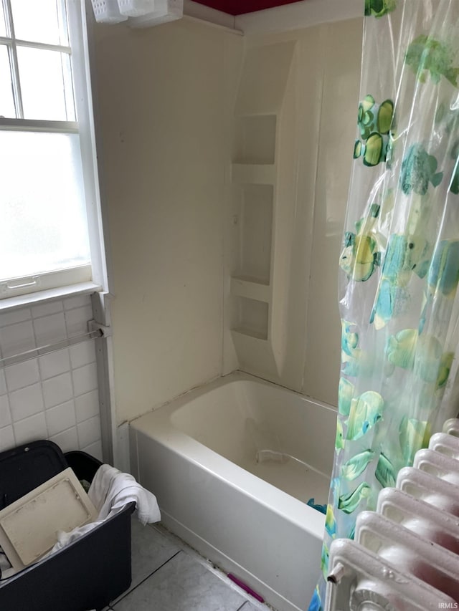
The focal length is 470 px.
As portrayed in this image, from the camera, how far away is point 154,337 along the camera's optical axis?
1.89 meters

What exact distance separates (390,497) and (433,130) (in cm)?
73

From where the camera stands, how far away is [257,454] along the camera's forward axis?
2.16 meters

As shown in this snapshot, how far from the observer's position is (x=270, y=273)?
2.02m

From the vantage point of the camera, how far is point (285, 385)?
7.11 ft

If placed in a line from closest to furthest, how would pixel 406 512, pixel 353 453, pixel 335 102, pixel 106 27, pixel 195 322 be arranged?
1. pixel 406 512
2. pixel 353 453
3. pixel 106 27
4. pixel 335 102
5. pixel 195 322

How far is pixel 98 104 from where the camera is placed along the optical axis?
1.50 meters

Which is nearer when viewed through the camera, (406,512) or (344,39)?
(406,512)

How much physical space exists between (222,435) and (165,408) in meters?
0.32

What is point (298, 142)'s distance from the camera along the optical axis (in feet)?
6.12

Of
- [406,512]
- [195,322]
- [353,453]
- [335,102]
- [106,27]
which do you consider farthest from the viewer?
[195,322]

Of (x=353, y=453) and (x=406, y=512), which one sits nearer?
(x=406, y=512)

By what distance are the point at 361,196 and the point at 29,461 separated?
4.43 feet

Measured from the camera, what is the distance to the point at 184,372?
2.05 m

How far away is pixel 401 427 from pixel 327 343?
2.88 ft

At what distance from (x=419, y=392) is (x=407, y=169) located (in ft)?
1.62

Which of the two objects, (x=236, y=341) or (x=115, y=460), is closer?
(x=115, y=460)

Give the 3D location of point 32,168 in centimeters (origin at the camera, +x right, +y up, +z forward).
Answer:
(-63, 44, 151)

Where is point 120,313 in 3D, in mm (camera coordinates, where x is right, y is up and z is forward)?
(-403, -29, 1742)

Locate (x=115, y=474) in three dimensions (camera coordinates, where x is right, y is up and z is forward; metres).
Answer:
(-0.39, -0.58, 1.62)

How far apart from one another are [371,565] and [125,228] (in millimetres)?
1302

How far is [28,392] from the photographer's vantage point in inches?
61.9

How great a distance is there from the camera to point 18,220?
1512mm
